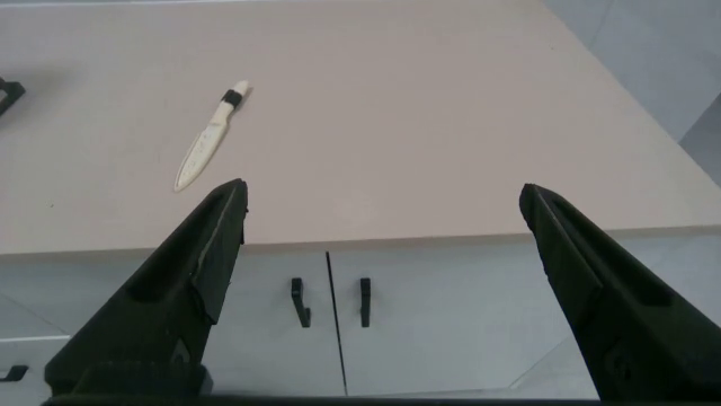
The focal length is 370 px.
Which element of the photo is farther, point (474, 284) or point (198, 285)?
point (474, 284)

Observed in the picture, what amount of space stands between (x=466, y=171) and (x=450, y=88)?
0.170 metres

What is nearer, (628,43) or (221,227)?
(221,227)

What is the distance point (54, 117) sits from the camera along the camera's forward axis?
1.645ft

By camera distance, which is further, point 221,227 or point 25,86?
point 25,86

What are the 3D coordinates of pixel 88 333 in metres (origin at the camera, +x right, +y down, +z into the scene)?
(-0.049, 0.024, 0.066)

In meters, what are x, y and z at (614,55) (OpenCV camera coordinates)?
(0.610, -0.341, 0.859)

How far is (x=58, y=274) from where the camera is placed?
41.3 centimetres

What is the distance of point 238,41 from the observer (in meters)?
0.631

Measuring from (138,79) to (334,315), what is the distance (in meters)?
0.465

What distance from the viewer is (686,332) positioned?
0.223 ft

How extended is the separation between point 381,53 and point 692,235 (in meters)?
0.469

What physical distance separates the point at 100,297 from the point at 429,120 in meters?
0.476

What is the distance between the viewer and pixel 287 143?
45.4 cm

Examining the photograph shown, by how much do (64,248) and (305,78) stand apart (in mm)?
366

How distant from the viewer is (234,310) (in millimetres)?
502

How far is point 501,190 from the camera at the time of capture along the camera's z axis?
399mm

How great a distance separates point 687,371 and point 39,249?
0.477 meters

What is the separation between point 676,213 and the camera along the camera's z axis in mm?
380

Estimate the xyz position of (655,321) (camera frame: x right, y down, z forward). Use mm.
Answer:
(58, 24, 70)

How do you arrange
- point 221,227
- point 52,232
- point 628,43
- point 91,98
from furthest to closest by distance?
point 628,43
point 91,98
point 52,232
point 221,227

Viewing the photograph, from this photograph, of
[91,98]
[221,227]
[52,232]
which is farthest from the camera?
[91,98]

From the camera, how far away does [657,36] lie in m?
0.823
